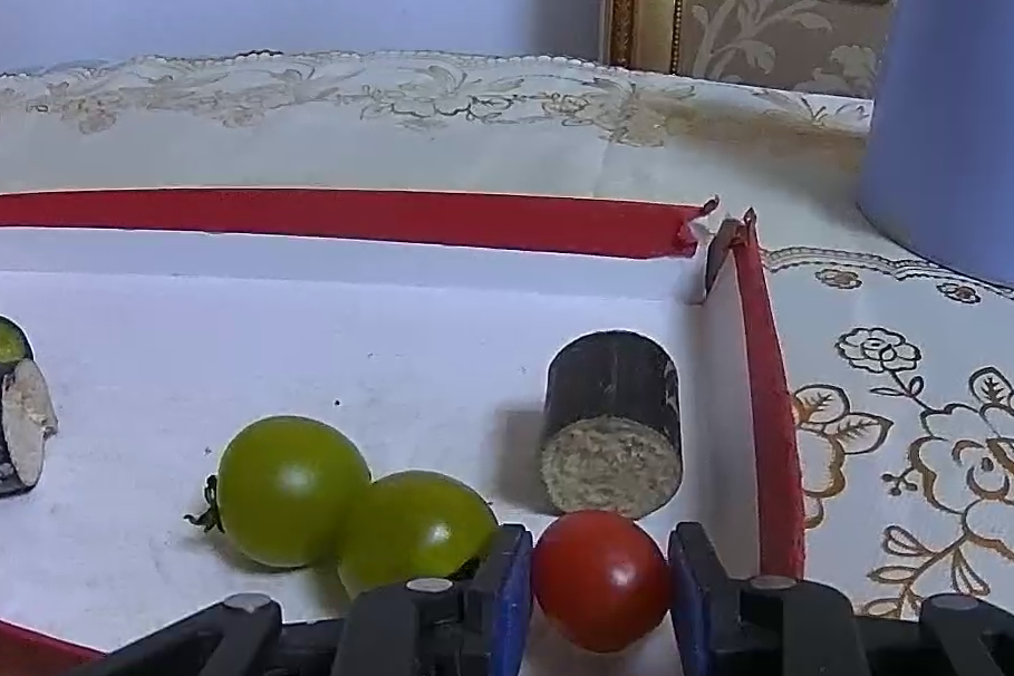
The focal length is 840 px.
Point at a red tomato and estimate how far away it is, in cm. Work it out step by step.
Location: (599, 571)
Opposite edges: (551, 619), (649, 536)
Span in the image = √((649 − 551)² + (619 − 536)²) = 128 px
True span ≈ 2.0 cm
Distance from the camera = focal length × true span ÷ span in the image = 840 × 2.0 ÷ 128 = 13.1 cm
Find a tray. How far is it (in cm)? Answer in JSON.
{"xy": [177, 315], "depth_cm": 26.5}
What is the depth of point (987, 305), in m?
0.31
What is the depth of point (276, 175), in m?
0.39
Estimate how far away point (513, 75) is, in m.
0.57
